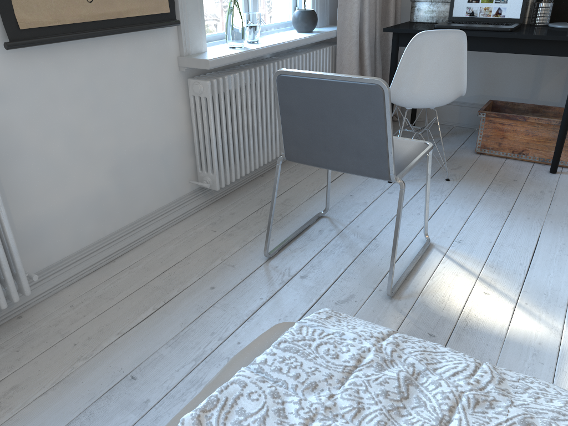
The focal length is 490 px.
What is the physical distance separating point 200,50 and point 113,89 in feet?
1.72

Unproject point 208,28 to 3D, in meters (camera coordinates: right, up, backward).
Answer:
(-0.39, 1.00, -2.53)

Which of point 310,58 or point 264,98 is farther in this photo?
point 310,58

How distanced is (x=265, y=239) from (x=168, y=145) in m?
0.69

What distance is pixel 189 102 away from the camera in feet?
7.75

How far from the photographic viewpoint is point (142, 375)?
4.94 ft

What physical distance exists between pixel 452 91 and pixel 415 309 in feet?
4.44

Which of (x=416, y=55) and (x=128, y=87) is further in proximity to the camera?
(x=416, y=55)

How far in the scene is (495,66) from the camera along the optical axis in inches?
137

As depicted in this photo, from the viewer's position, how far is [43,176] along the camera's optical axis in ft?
5.92

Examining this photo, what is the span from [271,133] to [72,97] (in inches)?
47.4

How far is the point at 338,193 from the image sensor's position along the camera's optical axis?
2692 millimetres

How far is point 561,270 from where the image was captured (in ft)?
6.48

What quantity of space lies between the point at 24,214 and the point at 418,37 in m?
1.92

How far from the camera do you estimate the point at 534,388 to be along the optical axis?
688 millimetres

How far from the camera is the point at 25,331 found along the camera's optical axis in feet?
5.56

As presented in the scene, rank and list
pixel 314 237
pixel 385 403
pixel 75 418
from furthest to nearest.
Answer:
pixel 314 237, pixel 75 418, pixel 385 403

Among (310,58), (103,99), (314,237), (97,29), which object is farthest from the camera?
(310,58)

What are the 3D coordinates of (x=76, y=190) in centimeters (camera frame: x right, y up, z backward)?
(-82, 12, -194)

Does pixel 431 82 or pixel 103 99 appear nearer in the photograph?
pixel 103 99

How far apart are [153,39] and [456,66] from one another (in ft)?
4.90

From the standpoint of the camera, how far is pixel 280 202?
2.60m

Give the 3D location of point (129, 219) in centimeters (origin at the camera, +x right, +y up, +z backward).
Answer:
(-69, 1, -221)
